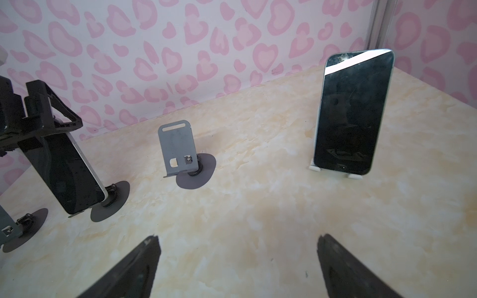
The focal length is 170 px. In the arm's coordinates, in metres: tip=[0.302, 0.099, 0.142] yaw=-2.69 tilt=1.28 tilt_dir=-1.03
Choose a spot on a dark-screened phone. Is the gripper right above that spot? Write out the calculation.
Dark-screened phone: at (74, 175)
Spot straight below the gripper: (271, 288)
Gap right in the image ≈ -0.289 m
Gap up in the image ≈ 0.142 m
Image right, in the arm's axes = (cos(yaw), sin(yaw)) = (cos(-2.69), sin(-2.69)) = (-0.900, -0.436)
Image up, in the arm's axes = (-sin(yaw), cos(yaw)) = (0.436, -0.900)
Move = gap right × image right + gap up × image up = -0.289 × (-0.900, -0.436) + 0.142 × (0.436, -0.900) = (0.322, -0.002) m
Target = tip + move = (0.302, 0.099) + (0.322, -0.002) = (0.624, 0.097) m
Distance to move = √(0.322² + (-0.002)²) = 0.322 m
Lined up (within 0.02 m)? 0.322 ≥ 0.02, so no
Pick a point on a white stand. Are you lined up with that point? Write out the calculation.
White stand: at (353, 176)
Spot straight below the gripper: (271, 288)
Gap right in the image ≈ 0.134 m
Gap up in the image ≈ 0.107 m
Image right, in the arm's axes = (cos(yaw), sin(yaw)) = (cos(-2.69), sin(-2.69)) = (-0.900, -0.436)
Image up, in the arm's axes = (-sin(yaw), cos(yaw)) = (0.436, -0.900)
Move = gap right × image right + gap up × image up = 0.134 × (-0.900, -0.436) + 0.107 × (0.436, -0.900) = (-0.074, -0.155) m
Target = tip + move = (0.302, 0.099) + (-0.074, -0.155) = (0.228, -0.056) m
Distance to move = √((-0.074)² + (-0.155)²) = 0.172 m
Lined up (within 0.02 m)? 0.172 ≥ 0.02, so no
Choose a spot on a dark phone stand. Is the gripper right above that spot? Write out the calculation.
Dark phone stand: at (110, 204)
Spot straight below the gripper: (271, 288)
Gap right in the image ≈ -0.302 m
Gap up in the image ≈ 0.143 m
Image right, in the arm's axes = (cos(yaw), sin(yaw)) = (cos(-2.69), sin(-2.69)) = (-0.900, -0.436)
Image up, in the arm's axes = (-sin(yaw), cos(yaw)) = (0.436, -0.900)
Move = gap right × image right + gap up × image up = -0.302 × (-0.900, -0.436) + 0.143 × (0.436, -0.900) = (0.334, 0.003) m
Target = tip + move = (0.302, 0.099) + (0.334, 0.003) = (0.636, 0.102) m
Distance to move = √(0.334² + 0.003²) = 0.334 m
Lined up (within 0.02 m)? 0.334 ≥ 0.02, so no
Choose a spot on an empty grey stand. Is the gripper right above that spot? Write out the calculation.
Empty grey stand: at (178, 147)
Spot straight below the gripper: (271, 288)
Gap right in the image ≈ -0.118 m
Gap up in the image ≈ 0.174 m
Image right, in the arm's axes = (cos(yaw), sin(yaw)) = (cos(-2.69), sin(-2.69)) = (-0.900, -0.436)
Image up, in the arm's axes = (-sin(yaw), cos(yaw)) = (0.436, -0.900)
Move = gap right × image right + gap up × image up = -0.118 × (-0.900, -0.436) + 0.174 × (0.436, -0.900) = (0.182, -0.105) m
Target = tip + move = (0.302, 0.099) + (0.182, -0.105) = (0.484, -0.006) m
Distance to move = √(0.182² + (-0.105)²) = 0.210 m
Lined up (within 0.02 m)? 0.210 ≥ 0.02, so no
